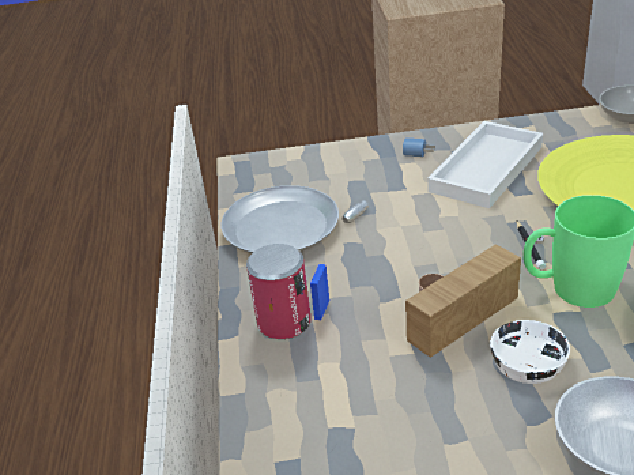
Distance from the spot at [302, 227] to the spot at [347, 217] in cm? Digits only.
7.2
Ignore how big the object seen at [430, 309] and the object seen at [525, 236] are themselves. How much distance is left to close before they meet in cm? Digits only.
6.6
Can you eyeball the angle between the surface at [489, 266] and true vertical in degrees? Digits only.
90
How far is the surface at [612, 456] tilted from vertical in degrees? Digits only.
90
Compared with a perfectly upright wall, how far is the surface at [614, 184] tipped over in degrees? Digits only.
90
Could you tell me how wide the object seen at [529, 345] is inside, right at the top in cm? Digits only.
8.9
